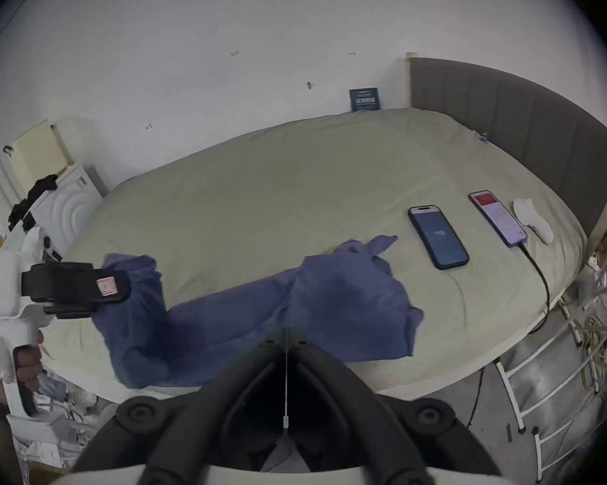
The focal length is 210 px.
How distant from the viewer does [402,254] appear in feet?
1.092

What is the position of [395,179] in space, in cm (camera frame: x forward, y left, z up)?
(46.5, -22.6, 15.2)

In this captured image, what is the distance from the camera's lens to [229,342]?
0.242 metres

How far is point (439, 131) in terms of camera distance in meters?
0.595

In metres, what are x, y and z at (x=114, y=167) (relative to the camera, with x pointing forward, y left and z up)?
(1.005, 1.331, 0.535)

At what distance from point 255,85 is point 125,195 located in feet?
2.992

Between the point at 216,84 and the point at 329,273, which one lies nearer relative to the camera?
the point at 329,273

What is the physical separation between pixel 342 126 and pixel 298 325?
0.832m

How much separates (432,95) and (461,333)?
105.6 cm

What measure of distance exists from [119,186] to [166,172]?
1.749ft

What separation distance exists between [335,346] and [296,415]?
0.469 ft

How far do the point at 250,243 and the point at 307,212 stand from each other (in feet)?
0.441

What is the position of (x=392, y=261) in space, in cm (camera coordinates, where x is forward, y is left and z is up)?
(32.7, -14.8, -3.1)

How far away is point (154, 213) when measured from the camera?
0.577 meters

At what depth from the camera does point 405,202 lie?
0.410m

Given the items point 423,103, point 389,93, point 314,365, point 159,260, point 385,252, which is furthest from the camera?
point 389,93

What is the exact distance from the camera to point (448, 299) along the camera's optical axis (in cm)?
26.4

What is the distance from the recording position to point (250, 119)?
3.329 ft

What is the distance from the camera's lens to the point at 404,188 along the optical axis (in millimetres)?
438

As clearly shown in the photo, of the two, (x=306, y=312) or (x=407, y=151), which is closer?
(x=306, y=312)

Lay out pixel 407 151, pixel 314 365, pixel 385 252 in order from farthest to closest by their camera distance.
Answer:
pixel 407 151 → pixel 385 252 → pixel 314 365

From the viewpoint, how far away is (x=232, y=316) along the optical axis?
26.3cm

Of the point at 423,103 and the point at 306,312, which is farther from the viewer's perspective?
the point at 423,103
